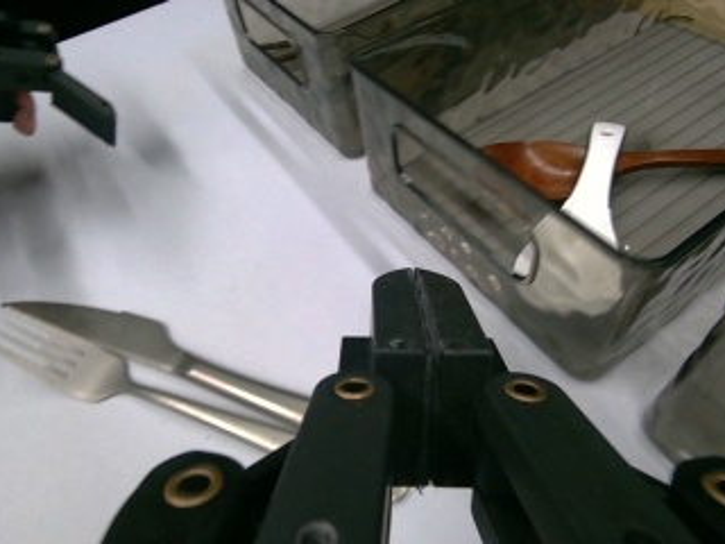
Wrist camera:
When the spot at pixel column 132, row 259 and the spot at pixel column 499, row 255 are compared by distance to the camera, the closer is the spot at pixel column 499, row 255.
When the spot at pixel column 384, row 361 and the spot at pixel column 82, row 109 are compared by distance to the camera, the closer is the spot at pixel column 384, row 361.
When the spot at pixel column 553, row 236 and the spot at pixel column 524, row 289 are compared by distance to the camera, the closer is the spot at pixel column 553, row 236.
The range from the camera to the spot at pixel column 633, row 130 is 27.0 cm.
